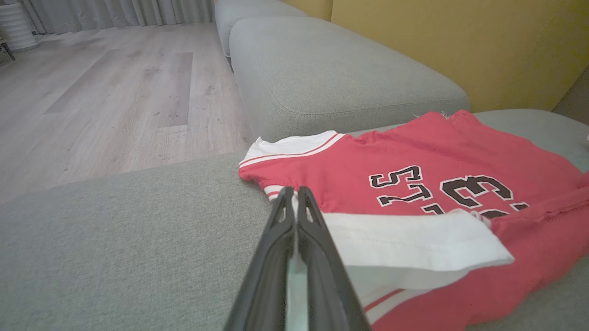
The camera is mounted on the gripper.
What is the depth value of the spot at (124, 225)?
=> Approximately 210 millimeters
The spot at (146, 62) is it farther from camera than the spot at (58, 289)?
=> Yes
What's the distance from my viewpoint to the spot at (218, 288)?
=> Approximately 165 millimeters
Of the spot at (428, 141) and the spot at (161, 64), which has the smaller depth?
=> The spot at (428, 141)
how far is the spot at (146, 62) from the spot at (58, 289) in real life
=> Approximately 1959 millimeters
